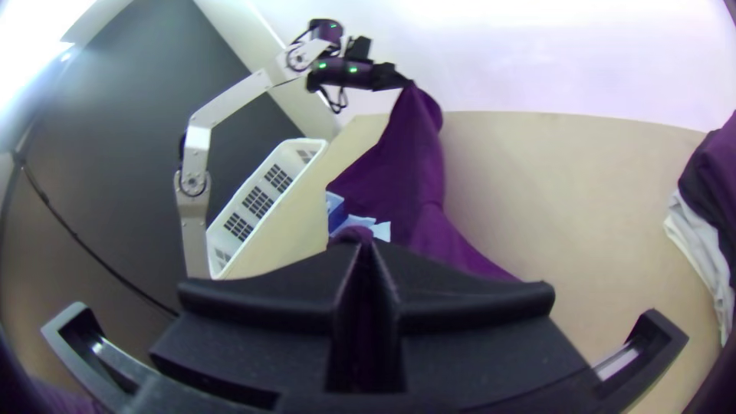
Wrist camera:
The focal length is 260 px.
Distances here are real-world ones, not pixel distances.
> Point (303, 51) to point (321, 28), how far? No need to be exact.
53 mm
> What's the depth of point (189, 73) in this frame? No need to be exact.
1182 mm
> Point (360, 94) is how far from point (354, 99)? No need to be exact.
57 mm
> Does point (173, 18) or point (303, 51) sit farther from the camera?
Point (173, 18)
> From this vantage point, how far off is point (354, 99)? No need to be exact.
1008 mm
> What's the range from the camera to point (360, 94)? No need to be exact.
957 mm
